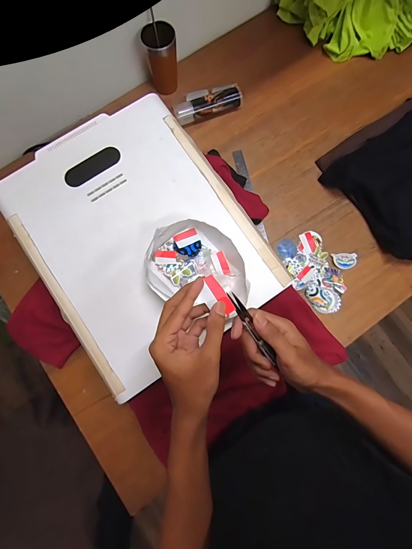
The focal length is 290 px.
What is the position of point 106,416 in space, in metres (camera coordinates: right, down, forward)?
(-0.226, 0.326, 0.661)

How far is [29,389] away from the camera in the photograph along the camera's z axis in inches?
56.02

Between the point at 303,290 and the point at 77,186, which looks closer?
the point at 77,186

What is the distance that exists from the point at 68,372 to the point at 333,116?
0.95 m

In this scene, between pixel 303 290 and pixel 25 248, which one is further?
pixel 303 290

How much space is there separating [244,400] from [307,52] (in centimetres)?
98.2

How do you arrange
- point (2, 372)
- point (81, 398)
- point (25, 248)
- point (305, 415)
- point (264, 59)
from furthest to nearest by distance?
point (2, 372) > point (264, 59) > point (81, 398) > point (25, 248) > point (305, 415)

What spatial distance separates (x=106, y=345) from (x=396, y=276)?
70.1cm

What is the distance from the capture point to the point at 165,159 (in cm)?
59.3

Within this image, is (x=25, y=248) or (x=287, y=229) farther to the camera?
(x=287, y=229)

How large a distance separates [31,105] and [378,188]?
95.6 centimetres

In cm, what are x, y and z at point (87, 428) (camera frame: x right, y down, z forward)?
(-26.8, 34.8, 65.2)

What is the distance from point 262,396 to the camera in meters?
0.67

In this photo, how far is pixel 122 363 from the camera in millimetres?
523

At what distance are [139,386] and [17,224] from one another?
0.39m

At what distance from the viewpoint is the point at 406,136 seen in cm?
78.4

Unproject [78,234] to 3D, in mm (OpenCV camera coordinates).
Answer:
(-248, -78, 562)

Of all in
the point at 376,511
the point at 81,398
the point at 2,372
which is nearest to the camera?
the point at 376,511

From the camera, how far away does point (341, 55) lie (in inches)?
32.64

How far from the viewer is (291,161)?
0.79 m

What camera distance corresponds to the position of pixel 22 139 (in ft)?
2.76

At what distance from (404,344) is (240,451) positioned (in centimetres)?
143.2

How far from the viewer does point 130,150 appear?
1.944 ft
